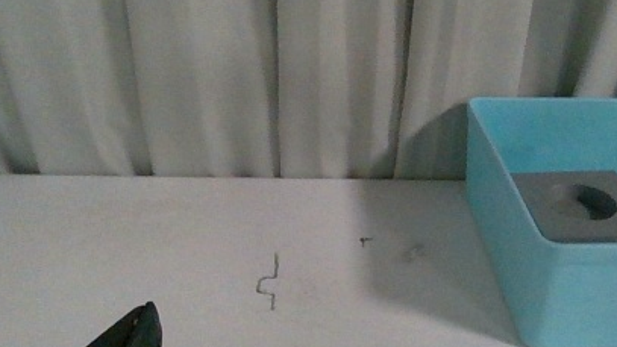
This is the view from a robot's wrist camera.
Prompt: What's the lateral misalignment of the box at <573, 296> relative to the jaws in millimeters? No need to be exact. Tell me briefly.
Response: Close to 149 millimetres right.

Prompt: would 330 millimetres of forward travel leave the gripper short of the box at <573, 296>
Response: no

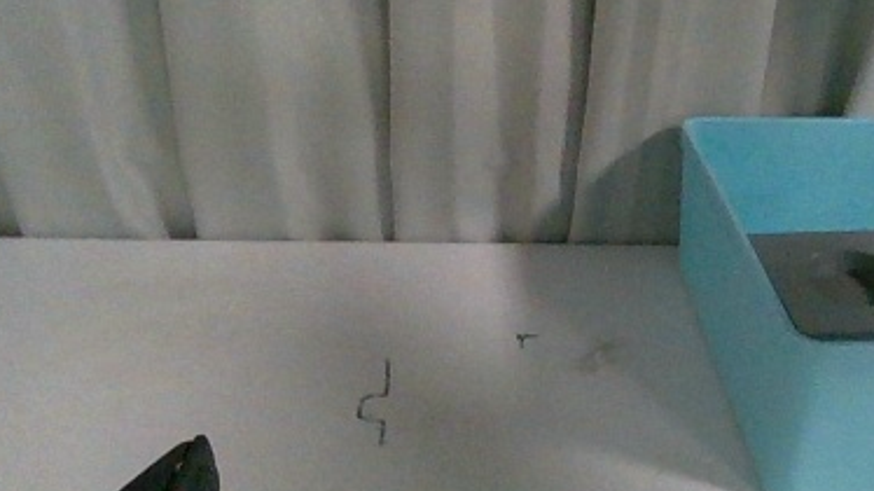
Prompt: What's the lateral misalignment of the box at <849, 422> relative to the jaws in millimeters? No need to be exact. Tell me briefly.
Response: Close to 148 millimetres right.

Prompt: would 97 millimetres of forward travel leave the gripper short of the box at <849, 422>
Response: yes

